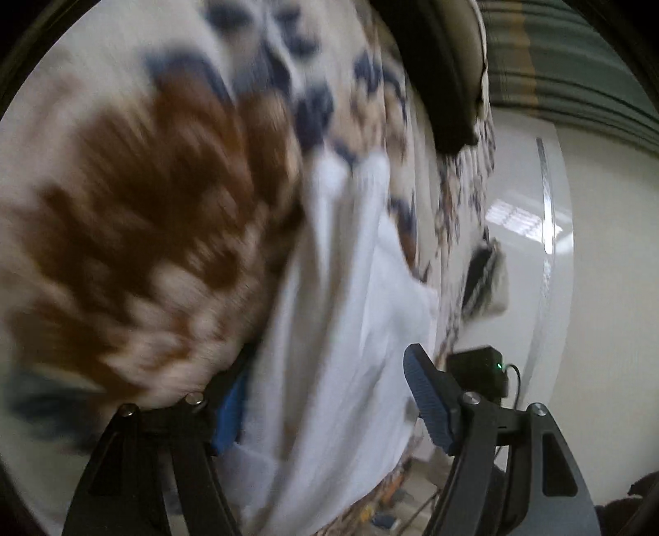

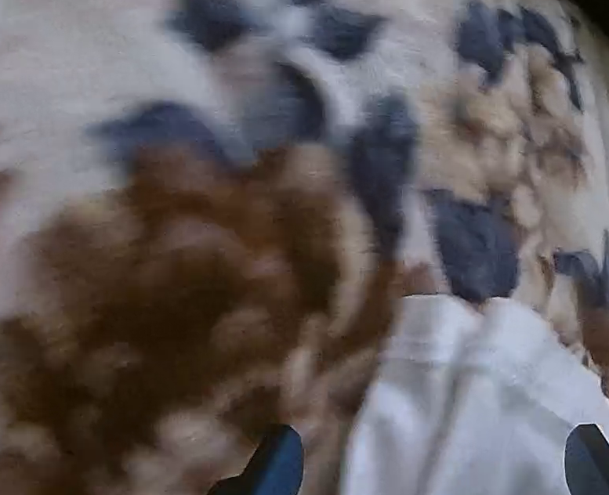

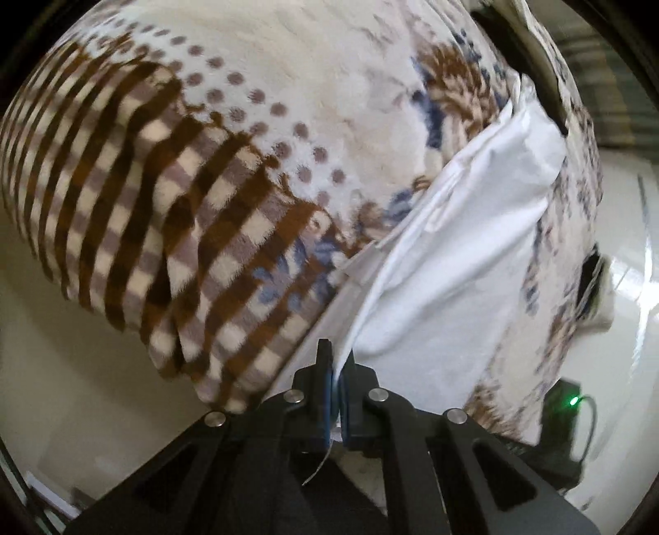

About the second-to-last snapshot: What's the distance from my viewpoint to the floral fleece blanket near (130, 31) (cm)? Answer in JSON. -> {"value_cm": 10.5}
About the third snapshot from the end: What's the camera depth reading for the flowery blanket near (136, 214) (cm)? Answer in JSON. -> {"value_cm": 5.2}
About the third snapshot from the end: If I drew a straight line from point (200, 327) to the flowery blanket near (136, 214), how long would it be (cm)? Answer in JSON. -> {"value_cm": 4.2}
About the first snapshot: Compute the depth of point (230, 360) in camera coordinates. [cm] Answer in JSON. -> {"value_cm": 8.9}
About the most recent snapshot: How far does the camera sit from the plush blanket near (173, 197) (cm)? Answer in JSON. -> {"value_cm": 10.3}
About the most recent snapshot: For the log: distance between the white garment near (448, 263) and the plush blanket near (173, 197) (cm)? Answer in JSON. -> {"value_cm": 19.6}
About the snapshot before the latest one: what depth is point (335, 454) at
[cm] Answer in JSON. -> {"value_cm": 13.0}
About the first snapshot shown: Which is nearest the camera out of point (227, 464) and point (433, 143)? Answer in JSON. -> {"value": "point (227, 464)"}
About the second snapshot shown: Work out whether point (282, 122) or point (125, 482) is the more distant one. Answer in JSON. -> {"value": "point (282, 122)"}
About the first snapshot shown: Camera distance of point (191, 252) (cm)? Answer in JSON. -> {"value_cm": 6.9}
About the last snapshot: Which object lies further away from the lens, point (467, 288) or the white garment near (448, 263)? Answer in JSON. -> {"value": "point (467, 288)"}
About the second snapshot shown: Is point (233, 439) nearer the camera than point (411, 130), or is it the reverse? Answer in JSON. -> {"value": "point (233, 439)"}
